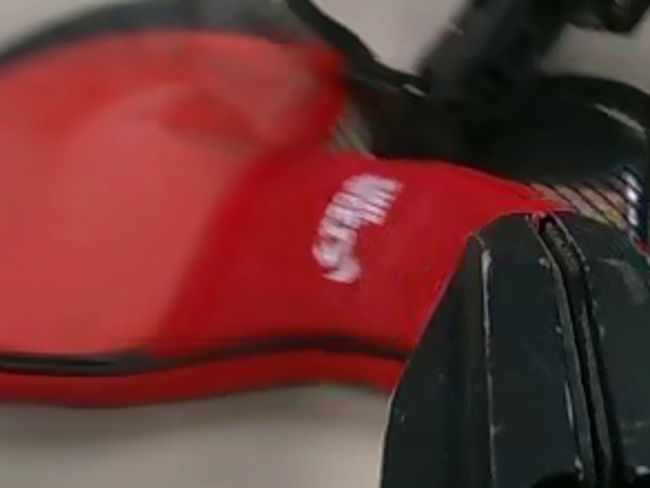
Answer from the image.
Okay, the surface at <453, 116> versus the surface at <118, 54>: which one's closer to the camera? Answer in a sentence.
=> The nearer one is the surface at <453, 116>.
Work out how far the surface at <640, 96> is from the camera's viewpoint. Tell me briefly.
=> Around 26.1 cm.
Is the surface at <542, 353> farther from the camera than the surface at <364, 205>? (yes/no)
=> No.
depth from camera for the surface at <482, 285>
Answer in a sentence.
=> The depth is 7.6 cm.
